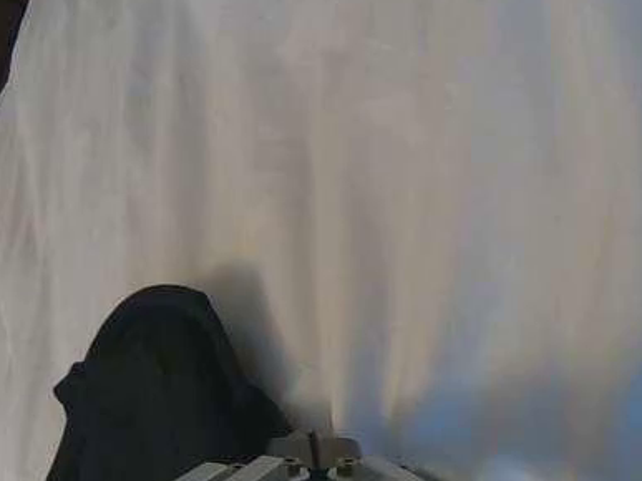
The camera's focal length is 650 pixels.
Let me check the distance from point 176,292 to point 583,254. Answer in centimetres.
Somewhere around 21.1 centimetres.
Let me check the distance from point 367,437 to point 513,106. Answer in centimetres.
Somewhere around 11.6 centimetres.
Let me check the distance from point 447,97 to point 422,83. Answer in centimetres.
Somewhere around 1.7 centimetres.
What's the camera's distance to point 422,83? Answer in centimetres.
Close to 24.8 centimetres.
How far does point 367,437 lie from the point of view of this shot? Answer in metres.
About 0.219 metres.
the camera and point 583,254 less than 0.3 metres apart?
yep
